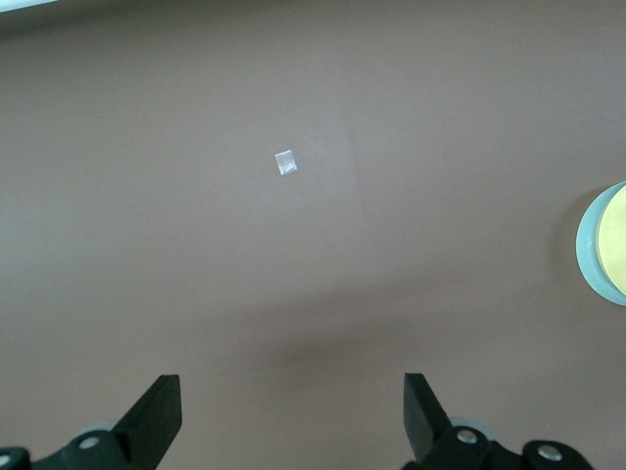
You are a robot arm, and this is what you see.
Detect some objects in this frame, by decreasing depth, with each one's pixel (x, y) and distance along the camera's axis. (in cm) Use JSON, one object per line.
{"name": "small clear plastic square", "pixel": [286, 161], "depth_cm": 52.9}
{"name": "blue and yellow bowl", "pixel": [597, 247], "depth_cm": 50.8}

